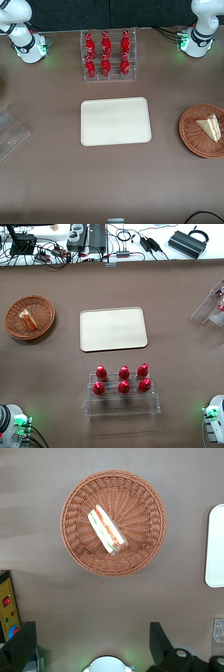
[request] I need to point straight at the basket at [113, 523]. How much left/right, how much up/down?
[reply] right 28 mm; up 99 mm
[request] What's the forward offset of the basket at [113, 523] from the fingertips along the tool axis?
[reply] 379 mm
